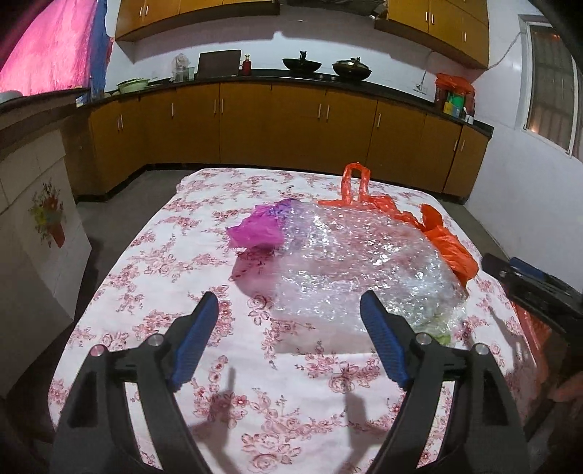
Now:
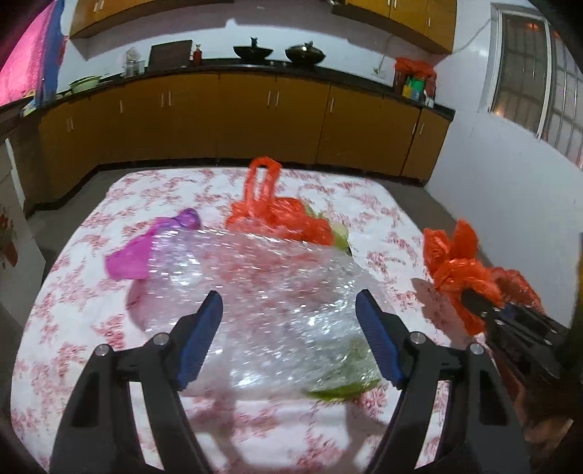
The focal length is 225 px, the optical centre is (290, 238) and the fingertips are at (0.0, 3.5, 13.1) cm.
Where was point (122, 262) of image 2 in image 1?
[246, 232]
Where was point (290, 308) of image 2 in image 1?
[398, 269]
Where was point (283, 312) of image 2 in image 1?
[394, 272]
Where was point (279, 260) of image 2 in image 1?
[390, 234]
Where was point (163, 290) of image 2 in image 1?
[295, 254]
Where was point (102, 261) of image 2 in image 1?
[197, 239]
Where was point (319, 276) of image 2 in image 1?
[415, 249]
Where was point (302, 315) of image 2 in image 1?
[405, 276]
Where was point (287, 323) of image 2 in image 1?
[397, 280]
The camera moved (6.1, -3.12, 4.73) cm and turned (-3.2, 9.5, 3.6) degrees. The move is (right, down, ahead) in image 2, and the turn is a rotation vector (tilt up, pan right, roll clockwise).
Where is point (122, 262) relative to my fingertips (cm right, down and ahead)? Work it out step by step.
In image 1: (246, 232)
Lens distortion: too large to triangulate
Depth by eye ≈ 13.4 cm
Right of the camera ≈ -12.7 cm
Down from the camera ≈ 1.8 cm
From the fingertips = (right, down, depth) − fingertips = (-12.7, 1.8, 13.4) − (0.0, 3.5, 13.1) = (-12.7, -1.7, 0.3) cm
Would closing now pinch that exact spot? no
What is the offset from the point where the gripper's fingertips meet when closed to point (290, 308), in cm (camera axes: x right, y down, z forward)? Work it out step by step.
In image 1: (398, 269)
Lens distortion: too large to triangulate
Depth by eye ≈ 14.2 cm
Right of the camera ≈ 0.0 cm
Down from the camera ≈ 4.6 cm
From the fingertips = (right, down, depth) − fingertips = (0.0, 4.6, 14.2) − (0.0, 3.5, 13.1) = (0.0, 1.1, 1.1) cm
Would closing now pinch that exact spot? maybe
